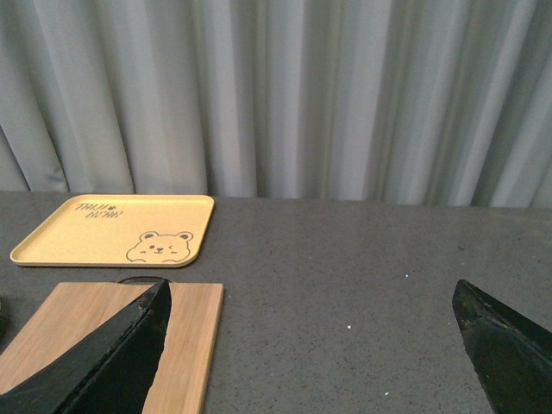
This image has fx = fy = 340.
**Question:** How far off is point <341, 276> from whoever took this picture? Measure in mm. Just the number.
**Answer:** 529

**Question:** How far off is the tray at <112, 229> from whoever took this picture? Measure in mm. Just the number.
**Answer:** 646

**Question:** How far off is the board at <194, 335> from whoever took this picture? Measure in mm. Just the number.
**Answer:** 406

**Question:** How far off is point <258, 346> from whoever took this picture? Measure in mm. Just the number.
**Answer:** 416

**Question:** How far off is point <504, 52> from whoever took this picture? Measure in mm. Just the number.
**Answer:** 590

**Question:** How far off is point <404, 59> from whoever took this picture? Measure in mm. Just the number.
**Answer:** 639

